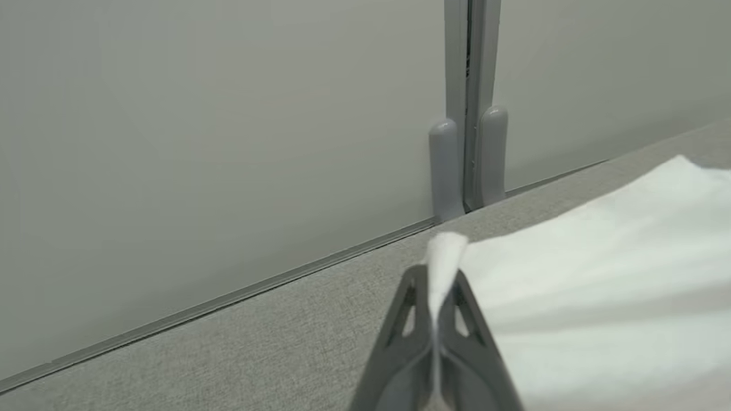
distant one of the grey upright post @ <456, 58>, the point at <323, 246>: the point at <323, 246>
the point at <198, 333> camera distance: 23.3 centimetres
camera depth of the point at <282, 248>: 58.2 centimetres
d(the point at <82, 159>, the grey upright post @ <456, 58>): 38.2 centimetres
the point at <381, 74> compared to the point at <13, 37>, nearer: the point at <13, 37>
distance from the point at <381, 74> to the point at <282, 248>: 25.1 centimetres
direct distance the point at <13, 37>–the point at <323, 246>: 35.5 centimetres
